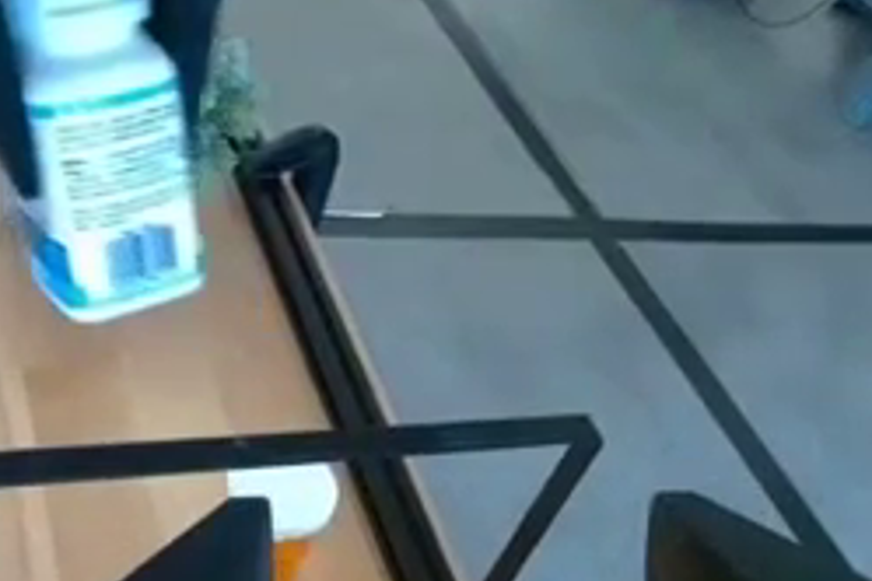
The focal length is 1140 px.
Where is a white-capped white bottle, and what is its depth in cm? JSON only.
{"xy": [113, 250], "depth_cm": 27.3}
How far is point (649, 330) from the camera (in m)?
2.207
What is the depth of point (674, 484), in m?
1.879
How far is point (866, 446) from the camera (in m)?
2.122
